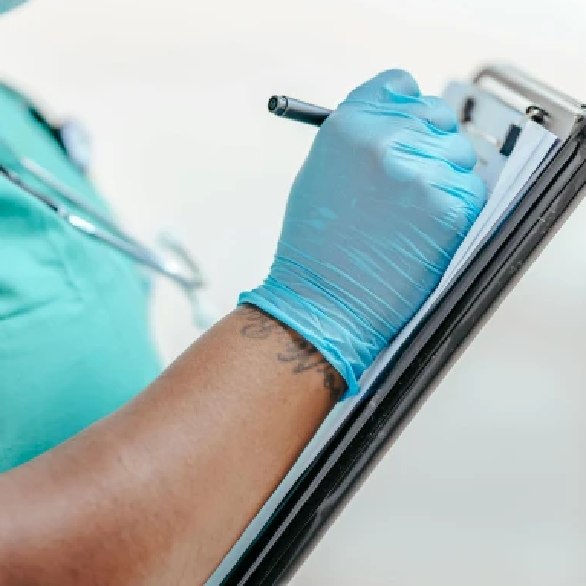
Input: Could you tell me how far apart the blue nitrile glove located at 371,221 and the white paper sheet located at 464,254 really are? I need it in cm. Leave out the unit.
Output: 5.4
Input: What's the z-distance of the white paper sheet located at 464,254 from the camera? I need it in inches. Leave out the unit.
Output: 21.1
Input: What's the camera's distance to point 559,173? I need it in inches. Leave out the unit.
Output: 20.2
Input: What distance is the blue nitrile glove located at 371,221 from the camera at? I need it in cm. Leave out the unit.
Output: 56.7
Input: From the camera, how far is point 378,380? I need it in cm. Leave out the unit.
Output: 54.4
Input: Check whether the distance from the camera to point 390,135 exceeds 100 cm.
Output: no
